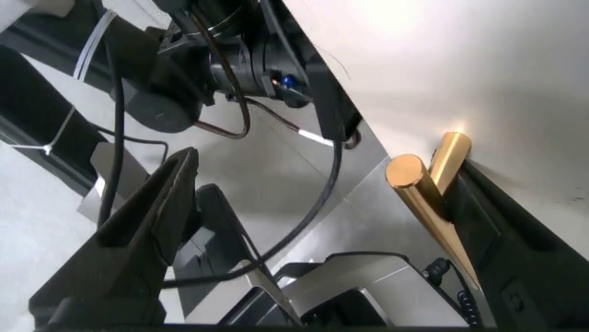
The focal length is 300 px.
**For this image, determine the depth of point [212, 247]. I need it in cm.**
57.9 centimeters.

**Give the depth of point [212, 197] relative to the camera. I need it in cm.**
64.4 centimeters.

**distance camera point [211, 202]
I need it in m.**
0.636 meters.

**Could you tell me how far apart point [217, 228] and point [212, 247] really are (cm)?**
3.9 centimeters.

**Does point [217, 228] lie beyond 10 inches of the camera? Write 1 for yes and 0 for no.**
1

